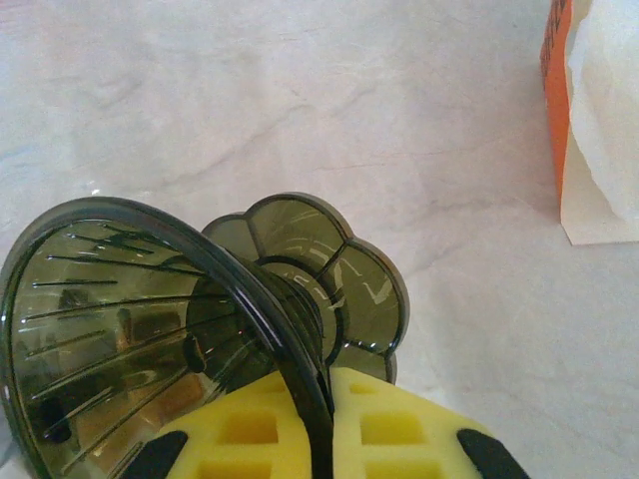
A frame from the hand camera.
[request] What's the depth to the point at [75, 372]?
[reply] around 125 mm
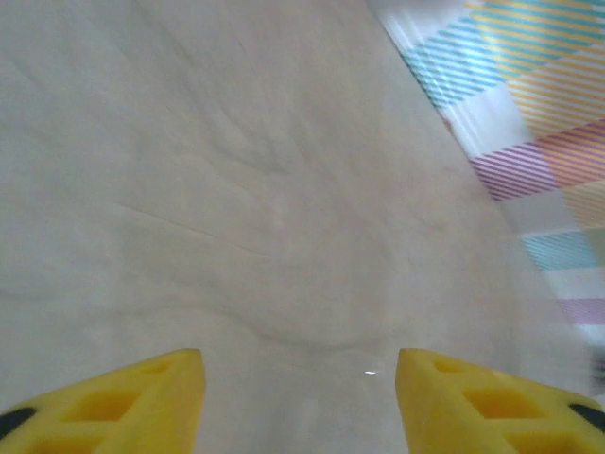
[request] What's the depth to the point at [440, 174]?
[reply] around 444 mm
